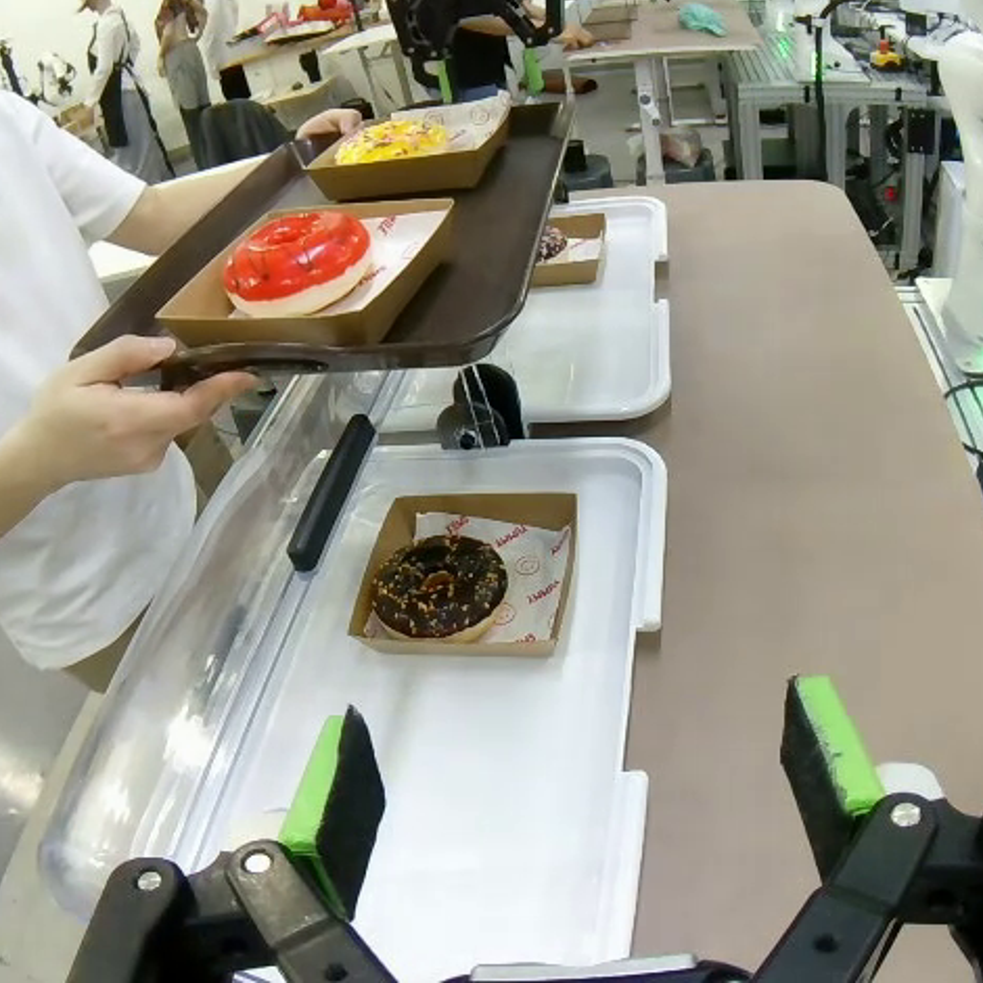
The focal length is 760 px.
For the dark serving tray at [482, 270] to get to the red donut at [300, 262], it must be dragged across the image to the left.
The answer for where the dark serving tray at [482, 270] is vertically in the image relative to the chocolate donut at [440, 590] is up.
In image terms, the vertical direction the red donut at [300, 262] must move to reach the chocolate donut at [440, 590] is down.
